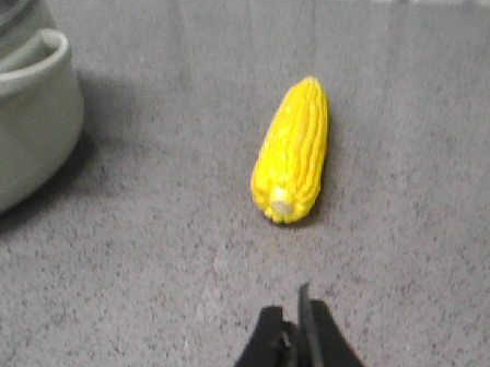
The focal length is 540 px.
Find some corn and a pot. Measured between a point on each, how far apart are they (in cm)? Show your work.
Corn: pixel (284, 184), depth: about 38.0 cm
Pot: pixel (10, 96), depth: about 35.3 cm
Difference in the image plane: about 18.7 cm
Depth difference = 38.0 - 35.3 = 2.7 cm
Total distance = sqrt(difference in the image plane^2 + depth difference^2) = sqrt(18.7^2 + 2.7^2) = 18.9 cm
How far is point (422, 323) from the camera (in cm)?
34.1
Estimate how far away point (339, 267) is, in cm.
37.5
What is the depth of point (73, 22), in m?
0.66
